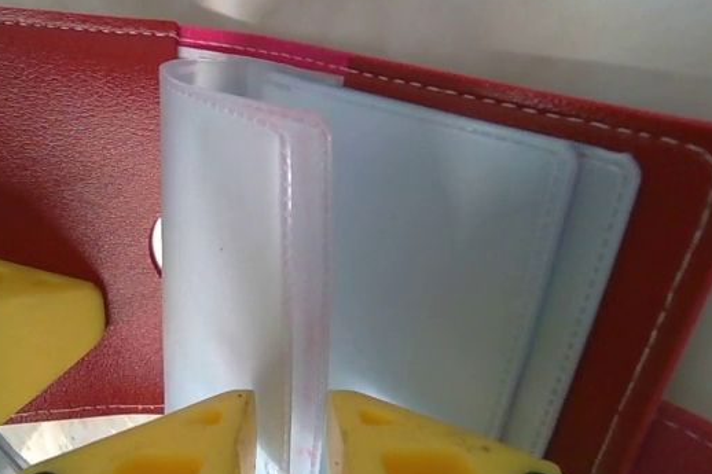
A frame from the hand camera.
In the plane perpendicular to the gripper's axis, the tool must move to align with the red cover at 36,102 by 0.055 meters to the left and 0.043 meters up.
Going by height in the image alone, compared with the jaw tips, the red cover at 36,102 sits higher.
